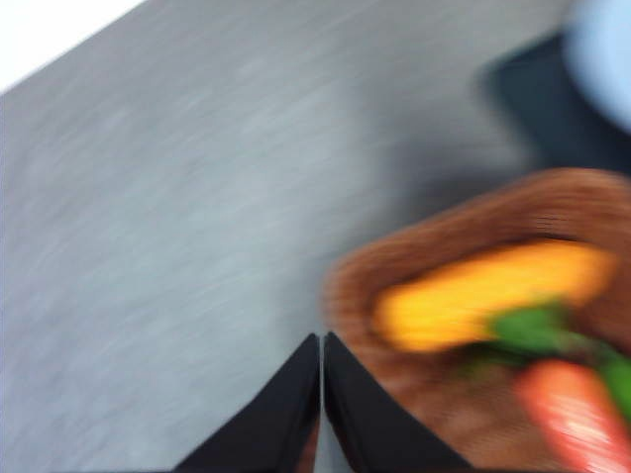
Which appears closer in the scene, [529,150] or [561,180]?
[561,180]

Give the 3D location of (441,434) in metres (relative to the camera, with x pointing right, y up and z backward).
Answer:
(0.081, -0.128, -0.288)

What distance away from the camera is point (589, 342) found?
272 mm

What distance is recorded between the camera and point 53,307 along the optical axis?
0.48 m

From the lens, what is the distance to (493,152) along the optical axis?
14.17 inches

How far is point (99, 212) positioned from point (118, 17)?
0.29m

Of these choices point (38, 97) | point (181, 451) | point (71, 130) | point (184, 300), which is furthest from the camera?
point (38, 97)

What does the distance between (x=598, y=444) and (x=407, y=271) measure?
0.14 meters

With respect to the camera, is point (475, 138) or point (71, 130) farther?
point (71, 130)

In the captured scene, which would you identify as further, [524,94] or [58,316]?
[58,316]

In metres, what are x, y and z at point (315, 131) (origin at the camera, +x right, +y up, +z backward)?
(0.000, 0.102, -0.433)

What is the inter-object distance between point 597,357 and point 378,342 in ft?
0.42

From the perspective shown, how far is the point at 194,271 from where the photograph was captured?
1.410 feet

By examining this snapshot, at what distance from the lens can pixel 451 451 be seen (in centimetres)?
7.2

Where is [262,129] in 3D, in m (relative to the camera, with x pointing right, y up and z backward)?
(-0.053, 0.109, -0.459)

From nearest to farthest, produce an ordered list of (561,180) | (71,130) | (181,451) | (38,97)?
1. (561,180)
2. (181,451)
3. (71,130)
4. (38,97)

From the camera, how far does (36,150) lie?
0.58m

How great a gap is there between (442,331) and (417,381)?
4.6cm

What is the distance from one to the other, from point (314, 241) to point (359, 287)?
0.346ft

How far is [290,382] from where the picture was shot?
9.6cm

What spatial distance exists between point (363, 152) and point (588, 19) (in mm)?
215

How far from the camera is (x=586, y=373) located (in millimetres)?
246

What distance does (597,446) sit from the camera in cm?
23.8
